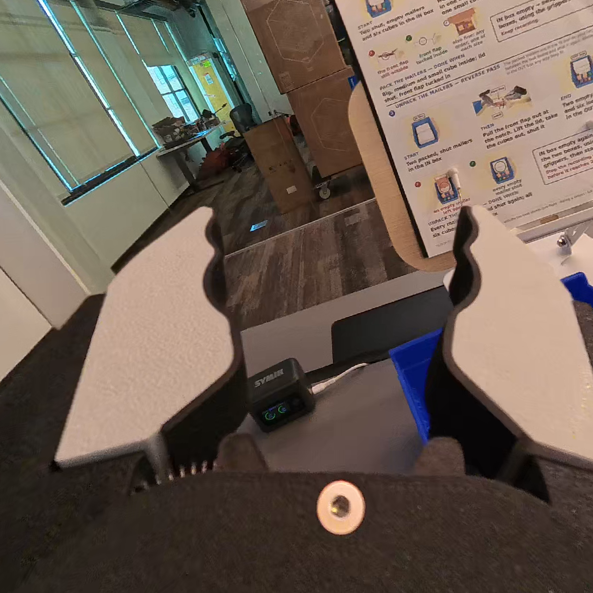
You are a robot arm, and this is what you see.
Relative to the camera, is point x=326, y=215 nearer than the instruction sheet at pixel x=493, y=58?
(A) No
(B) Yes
A
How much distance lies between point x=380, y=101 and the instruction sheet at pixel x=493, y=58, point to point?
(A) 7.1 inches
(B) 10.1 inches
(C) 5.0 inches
C
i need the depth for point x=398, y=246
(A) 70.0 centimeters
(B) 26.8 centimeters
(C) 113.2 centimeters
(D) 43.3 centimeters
D
